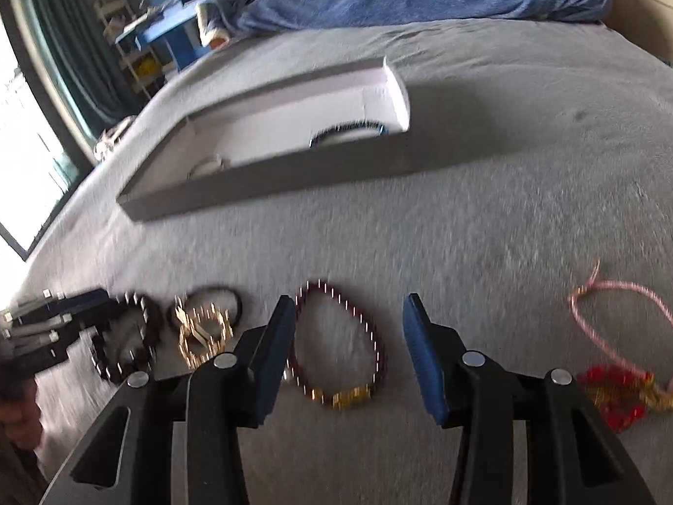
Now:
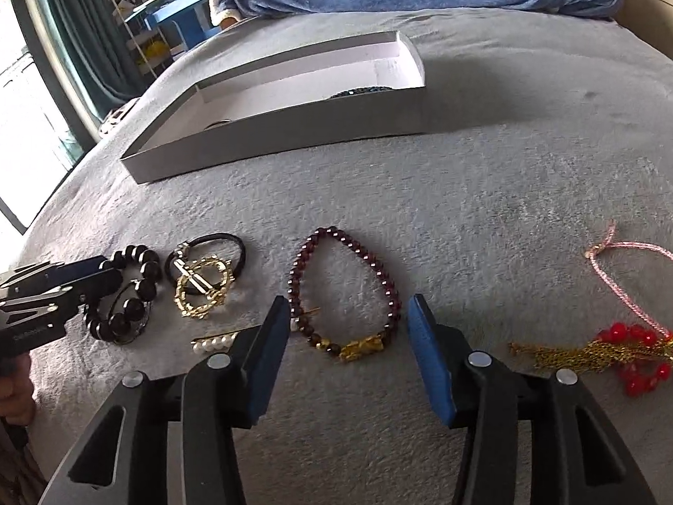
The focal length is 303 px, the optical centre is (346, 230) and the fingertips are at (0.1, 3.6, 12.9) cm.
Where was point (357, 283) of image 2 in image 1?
[347, 336]
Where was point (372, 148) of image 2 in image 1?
[360, 191]
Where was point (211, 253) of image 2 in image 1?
[209, 303]
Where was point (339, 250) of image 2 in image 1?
[329, 303]
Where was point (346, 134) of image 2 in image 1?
[335, 176]
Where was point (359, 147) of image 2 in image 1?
[348, 189]
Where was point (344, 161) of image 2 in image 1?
[333, 206]
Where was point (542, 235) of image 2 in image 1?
[524, 281]
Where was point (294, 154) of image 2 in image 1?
[285, 197]
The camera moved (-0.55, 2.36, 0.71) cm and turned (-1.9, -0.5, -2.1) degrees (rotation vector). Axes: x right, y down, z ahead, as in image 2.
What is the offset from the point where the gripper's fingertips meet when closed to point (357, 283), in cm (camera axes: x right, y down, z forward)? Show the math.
Match in image 1: (347, 336)
Lens distortion: too large to triangulate
Depth ≈ 14.0 cm
Right of the camera = (x - centre x) * depth / focal length = (357 - 346) * 14.0 / 303 = 0.5 cm
Down from the camera = (y - centre y) * depth / focal length = (283 - 230) * 14.0 / 303 = 2.4 cm
From the fingertips = (right, down, depth) - fingertips = (0.5, 2.4, 14.0) - (0.1, 3.6, 12.9) = (0.4, -1.2, 1.1) cm
Is that point where the fingertips would close? maybe
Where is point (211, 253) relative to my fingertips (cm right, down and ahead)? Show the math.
Match in image 1: (209, 303)
Lens distortion: too large to triangulate
Depth ≈ 17.4 cm
Right of the camera ≈ -8.3 cm
Down from the camera ≈ 1.4 cm
From the fingertips = (right, down, depth) - fingertips = (-8.3, 1.4, 17.4) - (0.1, 3.6, 12.9) = (-8.4, -2.2, 4.5) cm
Is that point where the fingertips would close? no
